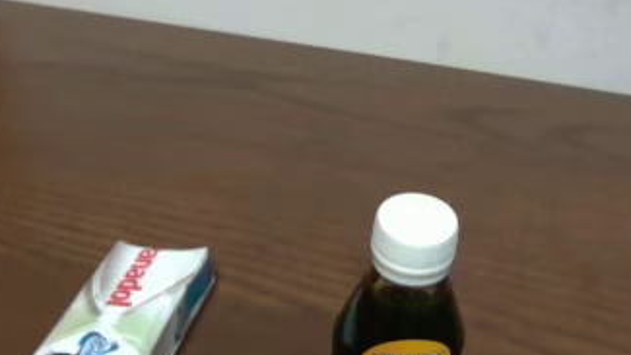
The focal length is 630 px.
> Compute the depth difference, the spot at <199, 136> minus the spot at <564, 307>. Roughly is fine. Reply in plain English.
The depth of the spot at <199, 136> exceeds that of the spot at <564, 307> by 140 millimetres.
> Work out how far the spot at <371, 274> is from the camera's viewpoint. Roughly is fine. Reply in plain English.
The distance between the camera and the spot at <371, 274> comes out to 234 millimetres.
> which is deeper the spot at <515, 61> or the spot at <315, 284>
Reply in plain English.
When the spot at <515, 61> and the spot at <315, 284> are compared by camera distance, the farther is the spot at <515, 61>.
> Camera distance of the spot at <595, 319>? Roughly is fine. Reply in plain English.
In this image, the depth of the spot at <595, 319> is roughly 330 millimetres.
